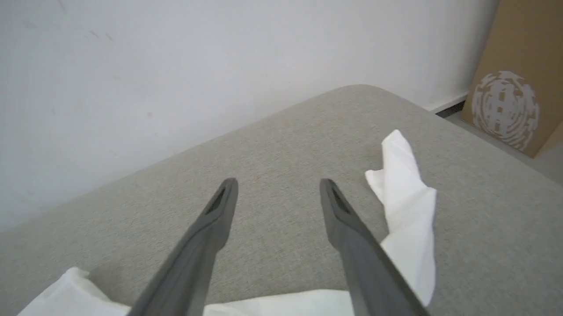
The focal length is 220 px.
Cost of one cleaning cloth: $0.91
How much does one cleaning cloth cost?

One cleaning cloth costs $0.91.

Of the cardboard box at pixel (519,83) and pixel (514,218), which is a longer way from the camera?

The cardboard box at pixel (519,83)

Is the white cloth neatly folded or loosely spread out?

Loosely spread out.

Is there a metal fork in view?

No.

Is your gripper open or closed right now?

It is open.

